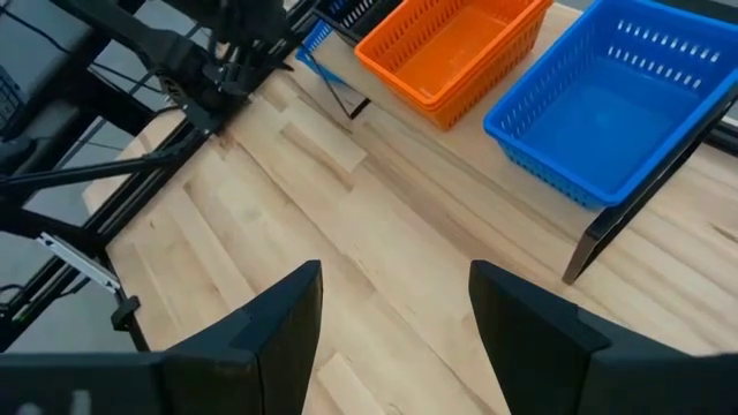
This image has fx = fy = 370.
How far forward of the tool tip is the orange basket at x=446, y=45, along the tool axis? Use a full sentence.
Looking down the gripper's axis, the fingertips are behind the orange basket at x=446, y=45 by 34 cm.
sideways and vertical correction to aim the gripper at the blue basket at x=626, y=82? Use a full sentence.
The planar move that aligns the end effector with the blue basket at x=626, y=82 is 22 cm right and 5 cm up.
Is the orange basket at x=446, y=45 on the gripper's right or left side? Use a full sentence.
To line up with the orange basket at x=446, y=45, the gripper must shift right.
How far does the arm still need to advance before the fingertips are even with the blue basket at x=626, y=82? Use a full sentence.
The along-axis distance from the fingertips to the blue basket at x=626, y=82 works out to 25 cm.
Vertically, in the tool's frame, how far is it from the tool tip's line to the orange basket at x=446, y=45? Use a full sentence.
The up/down move of the end effector in its own frame that lines it up with the orange basket at x=446, y=45 is 8 cm up.
